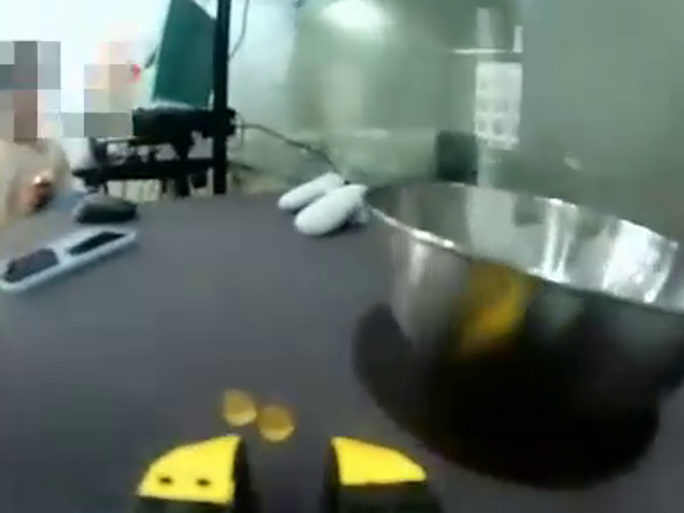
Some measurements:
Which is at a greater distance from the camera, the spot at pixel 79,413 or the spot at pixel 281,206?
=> spot at pixel 281,206
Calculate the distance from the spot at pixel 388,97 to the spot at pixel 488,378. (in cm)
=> 73
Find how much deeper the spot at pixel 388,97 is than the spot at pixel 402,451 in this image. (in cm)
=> 61
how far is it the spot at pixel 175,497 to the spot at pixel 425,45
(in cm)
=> 75
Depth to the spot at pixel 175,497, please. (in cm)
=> 6
